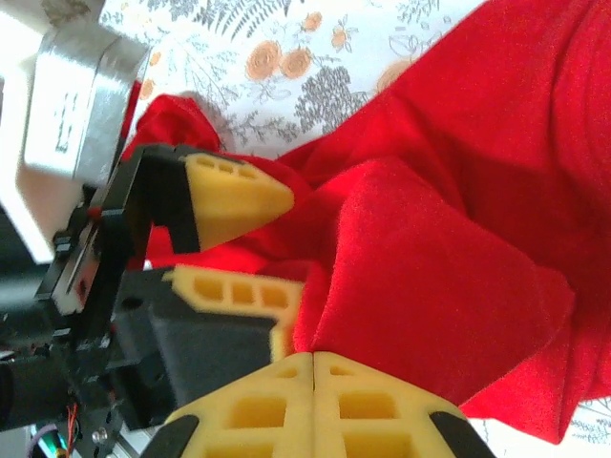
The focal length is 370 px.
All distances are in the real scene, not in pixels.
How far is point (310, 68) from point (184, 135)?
13.9 centimetres

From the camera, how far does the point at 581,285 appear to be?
0.180 meters

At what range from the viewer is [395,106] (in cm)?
23.4

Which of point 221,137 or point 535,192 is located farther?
point 221,137

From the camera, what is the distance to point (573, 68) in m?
0.181

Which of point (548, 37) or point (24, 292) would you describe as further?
point (548, 37)

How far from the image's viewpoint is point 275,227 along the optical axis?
23.1cm

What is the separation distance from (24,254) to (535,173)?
235 mm

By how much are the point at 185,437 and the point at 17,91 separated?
0.342 ft

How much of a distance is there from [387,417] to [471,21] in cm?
24.7

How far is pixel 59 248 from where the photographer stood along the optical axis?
0.434ft

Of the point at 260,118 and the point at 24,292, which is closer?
the point at 24,292

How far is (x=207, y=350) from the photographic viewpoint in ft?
0.375

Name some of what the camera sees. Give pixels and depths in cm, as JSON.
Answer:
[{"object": "t-shirt", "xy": [449, 268], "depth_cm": 13.5}]

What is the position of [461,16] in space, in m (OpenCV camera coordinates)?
(0.107, -0.148, 0.257)

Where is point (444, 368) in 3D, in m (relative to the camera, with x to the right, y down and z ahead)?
(0.043, 0.044, 0.116)

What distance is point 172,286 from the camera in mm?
118

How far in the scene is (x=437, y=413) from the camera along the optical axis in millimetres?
62
